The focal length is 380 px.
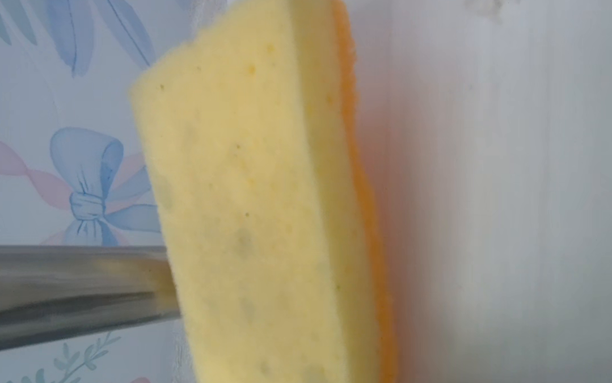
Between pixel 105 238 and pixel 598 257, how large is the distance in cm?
44.6

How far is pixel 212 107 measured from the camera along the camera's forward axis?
11.0 centimetres

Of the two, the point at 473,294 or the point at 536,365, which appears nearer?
the point at 536,365

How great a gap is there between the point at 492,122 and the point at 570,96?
0.03m

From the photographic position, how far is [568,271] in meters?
0.12

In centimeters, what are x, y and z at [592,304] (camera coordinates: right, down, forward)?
(9.5, 3.5, 11.2)

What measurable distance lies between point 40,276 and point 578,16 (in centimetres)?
18.8

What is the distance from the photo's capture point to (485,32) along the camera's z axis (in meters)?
0.15

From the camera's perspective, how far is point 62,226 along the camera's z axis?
0.41 metres

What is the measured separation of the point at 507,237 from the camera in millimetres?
137

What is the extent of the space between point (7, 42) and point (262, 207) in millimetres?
398

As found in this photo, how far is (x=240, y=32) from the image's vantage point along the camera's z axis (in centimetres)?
9.8

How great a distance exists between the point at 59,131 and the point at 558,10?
1.393 feet

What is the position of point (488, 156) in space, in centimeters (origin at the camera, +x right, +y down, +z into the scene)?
(7.3, -1.3, 14.7)

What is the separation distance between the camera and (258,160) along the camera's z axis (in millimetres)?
97

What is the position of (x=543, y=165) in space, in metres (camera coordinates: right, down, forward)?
(0.086, -0.009, 0.129)

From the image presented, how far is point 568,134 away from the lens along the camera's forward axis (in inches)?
4.88

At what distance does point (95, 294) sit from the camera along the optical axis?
0.13 metres

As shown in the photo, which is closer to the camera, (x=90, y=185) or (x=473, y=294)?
(x=473, y=294)

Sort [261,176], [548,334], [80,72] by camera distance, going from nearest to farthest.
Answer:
[261,176] < [548,334] < [80,72]

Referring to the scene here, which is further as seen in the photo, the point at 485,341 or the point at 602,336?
the point at 485,341

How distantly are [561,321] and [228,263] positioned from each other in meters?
0.11

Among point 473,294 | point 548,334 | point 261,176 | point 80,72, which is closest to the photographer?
point 261,176
